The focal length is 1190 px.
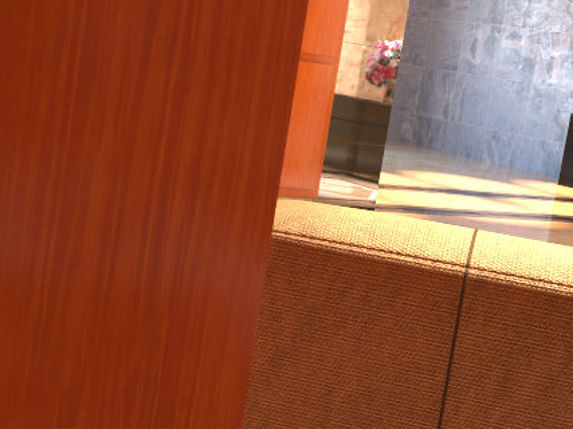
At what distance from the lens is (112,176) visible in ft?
1.39

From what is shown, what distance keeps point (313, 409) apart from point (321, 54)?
604 centimetres

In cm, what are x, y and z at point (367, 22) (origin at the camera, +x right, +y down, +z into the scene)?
(49, -116, 718)

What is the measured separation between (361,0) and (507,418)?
20.7ft

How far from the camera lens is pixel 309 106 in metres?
7.00

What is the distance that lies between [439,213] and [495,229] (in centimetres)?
60

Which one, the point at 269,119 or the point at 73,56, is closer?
the point at 73,56

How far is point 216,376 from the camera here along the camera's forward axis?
1.54 feet

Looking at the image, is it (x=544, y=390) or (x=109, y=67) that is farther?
(x=544, y=390)

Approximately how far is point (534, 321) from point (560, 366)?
0.14 feet

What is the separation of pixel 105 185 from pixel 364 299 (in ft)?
1.97

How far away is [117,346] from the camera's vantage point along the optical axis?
440 millimetres

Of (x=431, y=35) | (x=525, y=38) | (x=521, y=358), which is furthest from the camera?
(x=431, y=35)

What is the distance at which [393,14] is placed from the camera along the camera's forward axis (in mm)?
7290

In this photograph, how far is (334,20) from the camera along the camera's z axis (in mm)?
6980

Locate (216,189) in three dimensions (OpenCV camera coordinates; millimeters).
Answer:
(-27, -9, 452)

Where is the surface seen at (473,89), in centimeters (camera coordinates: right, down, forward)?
(258, -174, 1651)

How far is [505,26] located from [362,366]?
1557 centimetres

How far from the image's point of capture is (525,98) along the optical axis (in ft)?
51.7

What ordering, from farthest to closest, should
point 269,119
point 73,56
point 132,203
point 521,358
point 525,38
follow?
point 525,38 → point 521,358 → point 269,119 → point 132,203 → point 73,56

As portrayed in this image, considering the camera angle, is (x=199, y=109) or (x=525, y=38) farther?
(x=525, y=38)

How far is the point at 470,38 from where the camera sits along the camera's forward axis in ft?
54.4

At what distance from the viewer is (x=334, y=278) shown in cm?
100
